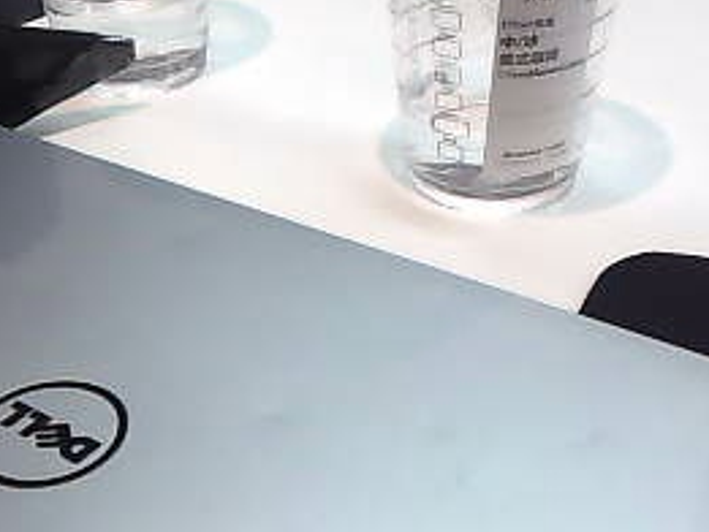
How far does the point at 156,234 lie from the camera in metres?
0.369

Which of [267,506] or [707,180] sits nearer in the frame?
[267,506]

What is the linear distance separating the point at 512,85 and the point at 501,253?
0.053 m

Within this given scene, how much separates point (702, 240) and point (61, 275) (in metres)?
0.201

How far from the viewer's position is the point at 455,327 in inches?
12.78

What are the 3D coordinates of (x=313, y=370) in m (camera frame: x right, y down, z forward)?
(-0.010, 0.026, 0.310)

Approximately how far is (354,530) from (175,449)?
0.162 feet

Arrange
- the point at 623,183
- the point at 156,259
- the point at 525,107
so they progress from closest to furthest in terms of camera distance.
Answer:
the point at 156,259, the point at 525,107, the point at 623,183

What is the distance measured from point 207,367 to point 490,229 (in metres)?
0.134

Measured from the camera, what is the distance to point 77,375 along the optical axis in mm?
310

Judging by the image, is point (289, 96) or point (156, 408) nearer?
point (156, 408)

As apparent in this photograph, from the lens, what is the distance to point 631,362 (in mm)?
311

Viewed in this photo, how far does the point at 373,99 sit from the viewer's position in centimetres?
49.9

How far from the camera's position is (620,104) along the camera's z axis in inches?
19.22

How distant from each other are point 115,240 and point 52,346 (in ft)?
0.179

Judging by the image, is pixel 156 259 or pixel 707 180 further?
pixel 707 180

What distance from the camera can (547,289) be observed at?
0.382 m

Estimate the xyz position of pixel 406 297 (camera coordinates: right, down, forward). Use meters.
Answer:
(0.014, 0.009, 0.337)

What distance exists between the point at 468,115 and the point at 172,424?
0.157 meters

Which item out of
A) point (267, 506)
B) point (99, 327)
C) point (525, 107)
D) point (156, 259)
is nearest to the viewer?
point (267, 506)

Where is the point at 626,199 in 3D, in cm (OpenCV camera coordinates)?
(9.0, -2.2, 42.7)

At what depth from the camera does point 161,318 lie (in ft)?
1.086

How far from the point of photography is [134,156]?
46.3 cm
